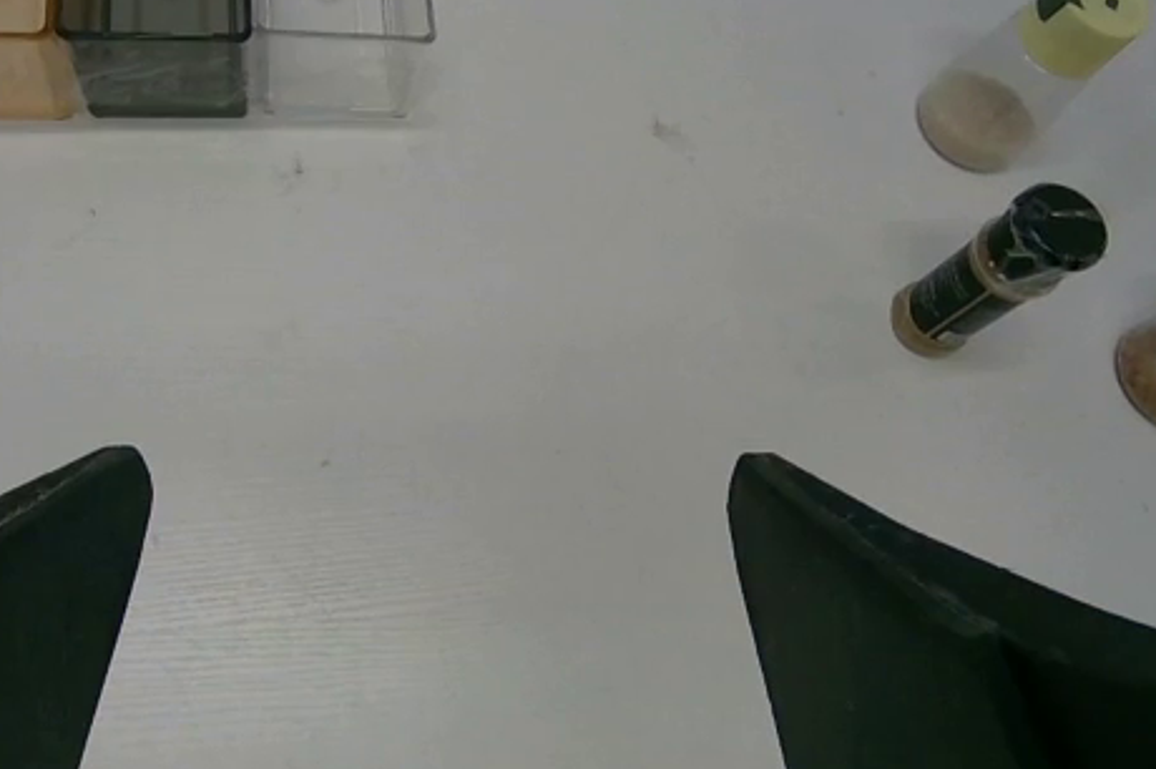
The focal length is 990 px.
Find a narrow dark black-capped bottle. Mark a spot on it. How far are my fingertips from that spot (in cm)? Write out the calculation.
Where the fingertips would meet: pixel (437, 470), depth ≈ 14.9 cm
Narrow dark black-capped bottle: pixel (1051, 234), depth ≈ 39.8 cm
Forward = object depth - fingertip depth = 39.8 - 14.9 = 24.9 cm
Right of the fingertips ≈ 24.2 cm
Down from the fingertips ≈ -6.7 cm
Distance = √(forward² + right² + down²) = √(24.9² + 24.2² + (-6.7)²) = 35.4 cm
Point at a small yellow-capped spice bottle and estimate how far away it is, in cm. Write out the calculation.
Location: (1001, 91)
Edge pixels: (1000, 26), (1068, 100)
Size in the image = √((1068 - 1000)² + (100 - 26)²) = 100 px
Actual size ≈ 5.0 cm
Distance from the camera = focal length · actual size / size in the image = 990 · 5.0 / 100 = 49.5 cm
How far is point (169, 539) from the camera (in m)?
0.394
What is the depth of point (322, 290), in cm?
44.7
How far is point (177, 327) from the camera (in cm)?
42.8
